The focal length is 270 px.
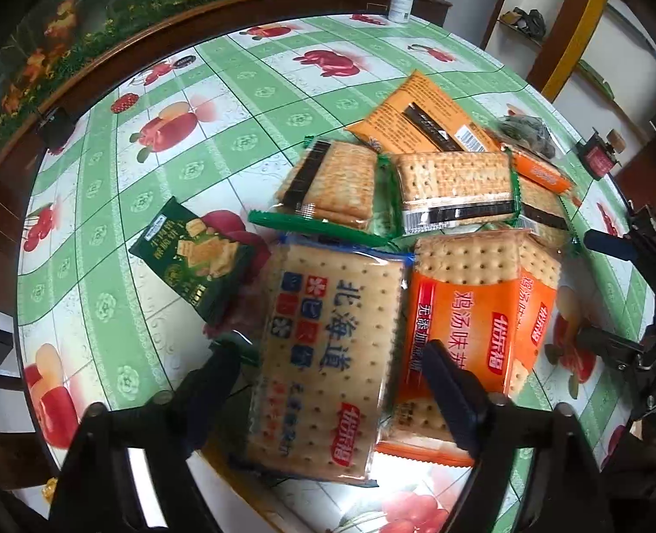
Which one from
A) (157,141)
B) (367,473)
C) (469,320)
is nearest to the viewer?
(367,473)

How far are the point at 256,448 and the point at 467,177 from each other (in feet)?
0.58

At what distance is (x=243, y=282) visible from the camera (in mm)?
149

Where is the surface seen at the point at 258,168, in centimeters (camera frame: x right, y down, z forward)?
(-5.1, -7.2, 18.1)

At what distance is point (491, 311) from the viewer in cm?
10.2

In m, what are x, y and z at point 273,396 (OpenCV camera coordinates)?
(-0.022, 0.052, 0.096)

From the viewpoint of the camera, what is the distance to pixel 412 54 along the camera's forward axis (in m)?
0.28

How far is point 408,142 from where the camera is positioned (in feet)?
0.50

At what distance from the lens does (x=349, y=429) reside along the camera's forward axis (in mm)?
90

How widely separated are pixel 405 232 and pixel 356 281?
49 mm

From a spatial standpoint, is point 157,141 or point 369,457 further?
point 157,141

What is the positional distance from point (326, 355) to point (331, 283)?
30mm

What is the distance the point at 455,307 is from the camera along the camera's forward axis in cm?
10.9

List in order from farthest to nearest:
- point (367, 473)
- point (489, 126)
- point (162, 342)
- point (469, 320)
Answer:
point (489, 126)
point (162, 342)
point (469, 320)
point (367, 473)

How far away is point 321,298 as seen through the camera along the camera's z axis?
0.363 feet

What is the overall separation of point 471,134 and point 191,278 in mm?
205

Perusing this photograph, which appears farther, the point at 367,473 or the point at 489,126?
the point at 489,126

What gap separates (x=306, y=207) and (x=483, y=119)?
255 millimetres

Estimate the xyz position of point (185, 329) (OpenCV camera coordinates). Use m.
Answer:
(-0.084, 0.036, 0.137)

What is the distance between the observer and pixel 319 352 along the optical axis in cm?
10.3

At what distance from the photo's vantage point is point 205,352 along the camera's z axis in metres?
0.13

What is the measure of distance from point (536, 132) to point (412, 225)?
0.20 m

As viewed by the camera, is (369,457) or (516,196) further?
(516,196)
